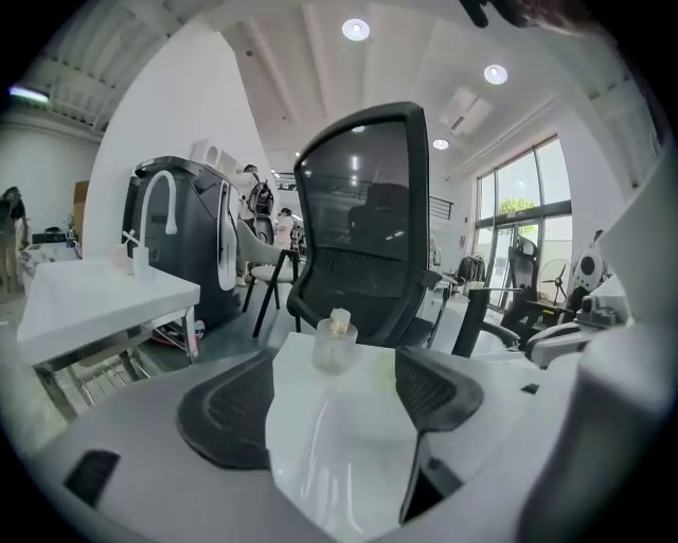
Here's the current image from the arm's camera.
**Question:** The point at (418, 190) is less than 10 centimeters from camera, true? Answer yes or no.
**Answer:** no

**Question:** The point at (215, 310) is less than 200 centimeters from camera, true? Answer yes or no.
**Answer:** yes

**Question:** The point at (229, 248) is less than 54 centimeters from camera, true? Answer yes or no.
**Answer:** no

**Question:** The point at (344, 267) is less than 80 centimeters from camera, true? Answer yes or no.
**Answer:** yes

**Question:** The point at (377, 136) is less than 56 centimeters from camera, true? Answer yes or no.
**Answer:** yes

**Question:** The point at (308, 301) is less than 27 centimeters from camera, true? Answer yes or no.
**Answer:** no

